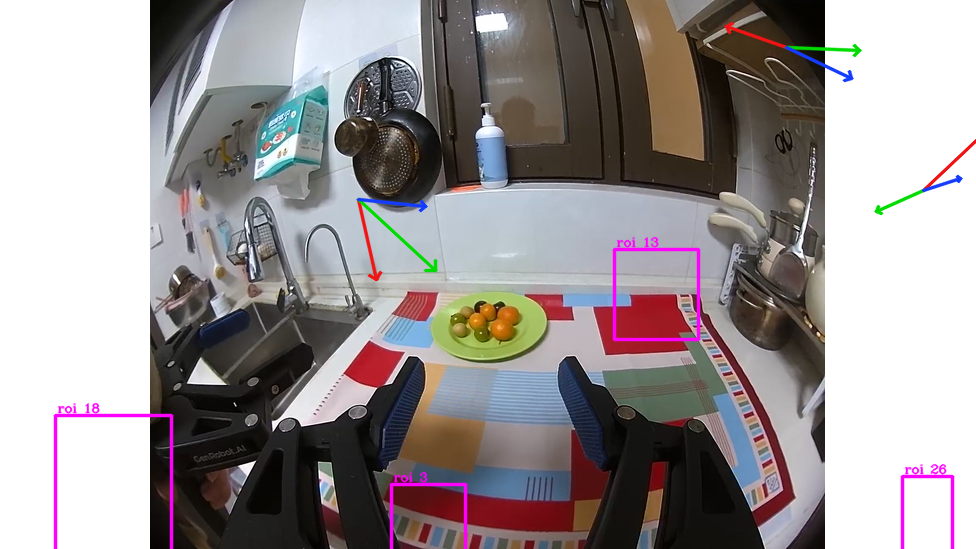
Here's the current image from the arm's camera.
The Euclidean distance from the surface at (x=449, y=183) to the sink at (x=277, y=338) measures 0.644 m.
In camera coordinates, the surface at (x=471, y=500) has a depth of 0.216 m.
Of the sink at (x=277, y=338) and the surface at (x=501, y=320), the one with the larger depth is the sink at (x=277, y=338).
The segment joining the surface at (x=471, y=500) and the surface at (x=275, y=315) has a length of 0.847 m.
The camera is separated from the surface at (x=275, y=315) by 0.652 m.
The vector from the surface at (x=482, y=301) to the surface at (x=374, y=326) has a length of 0.253 m.
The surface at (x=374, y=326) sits 0.545 m from the camera.
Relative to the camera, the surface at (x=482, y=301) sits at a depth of 0.545 m.
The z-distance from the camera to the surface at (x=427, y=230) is 0.575 m.
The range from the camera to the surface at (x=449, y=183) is 0.578 m.
